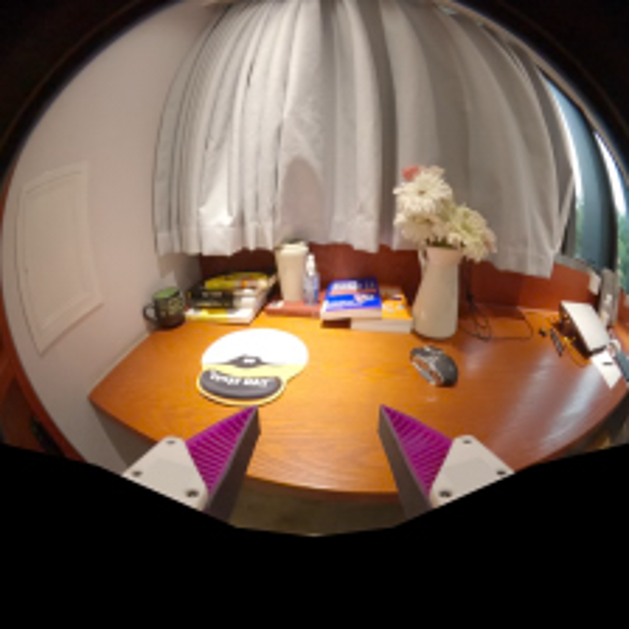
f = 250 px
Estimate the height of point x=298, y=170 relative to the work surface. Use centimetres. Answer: 38.3 cm.
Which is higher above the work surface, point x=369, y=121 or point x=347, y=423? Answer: Point x=369, y=121.
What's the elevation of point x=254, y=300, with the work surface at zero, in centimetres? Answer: 5.2 cm.
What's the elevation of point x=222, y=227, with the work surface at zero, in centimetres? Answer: 25.9 cm.
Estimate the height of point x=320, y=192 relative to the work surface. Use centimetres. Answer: 32.5 cm.
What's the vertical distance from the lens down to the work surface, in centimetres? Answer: 30.9 cm.
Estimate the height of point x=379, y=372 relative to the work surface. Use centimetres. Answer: 0.0 cm.
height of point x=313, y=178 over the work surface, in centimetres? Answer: 36.4 cm.
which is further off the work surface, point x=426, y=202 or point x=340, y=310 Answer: Point x=426, y=202.
